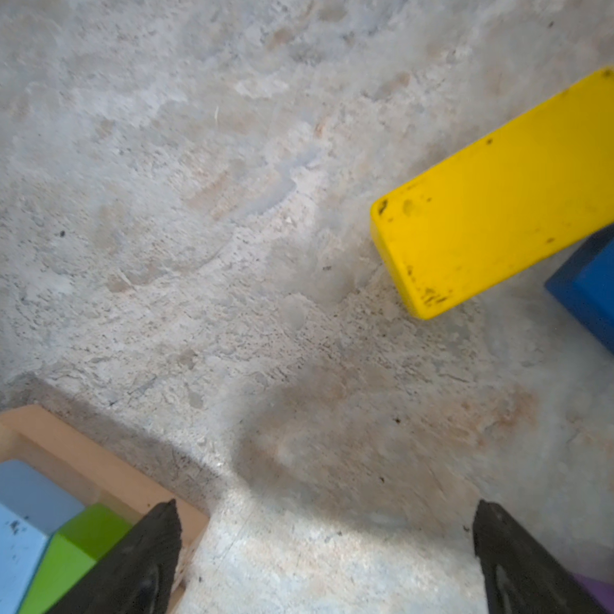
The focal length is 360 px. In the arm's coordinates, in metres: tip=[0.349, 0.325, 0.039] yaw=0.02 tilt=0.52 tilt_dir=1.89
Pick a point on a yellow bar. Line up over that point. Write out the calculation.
Yellow bar: at (522, 191)
Spot straight below the gripper: (330, 491)
Gap right in the picture ≈ 0.048 m
Gap up in the picture ≈ 0.077 m
Picture right, in the arm's axes = (cos(yaw), sin(yaw)) = (cos(0.02), sin(0.02)) = (1.000, 0.020)
Picture up, in the arm's axes = (-sin(yaw), cos(yaw)) = (-0.020, 1.000)
Move = gap right × picture right + gap up × picture up = 0.048 × (1.000, 0.020) + 0.077 × (-0.020, 1.000) = (0.046, 0.078) m
Target = tip + move = (0.349, 0.325) + (0.046, 0.078) = (0.395, 0.403) m
Distance to move = √(0.046² + 0.078²) = 0.091 m
Lined up before moving (within 0.02 m)? 0.091 ≥ 0.02, so no
